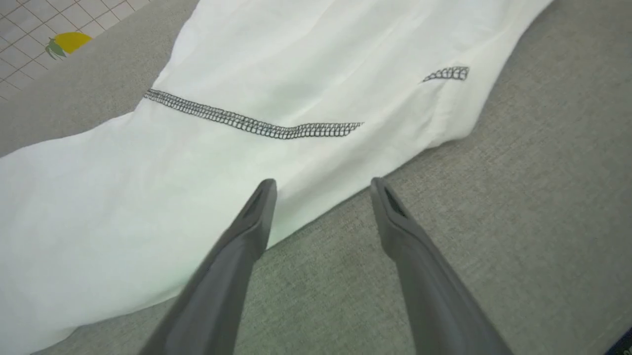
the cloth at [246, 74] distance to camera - 16.3 centimeters
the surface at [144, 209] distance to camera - 14.9 centimeters
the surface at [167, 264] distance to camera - 13.6 centimeters
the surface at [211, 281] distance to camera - 6.4 centimeters
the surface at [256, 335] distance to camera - 11.9 centimeters
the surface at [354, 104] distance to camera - 14.3 centimeters
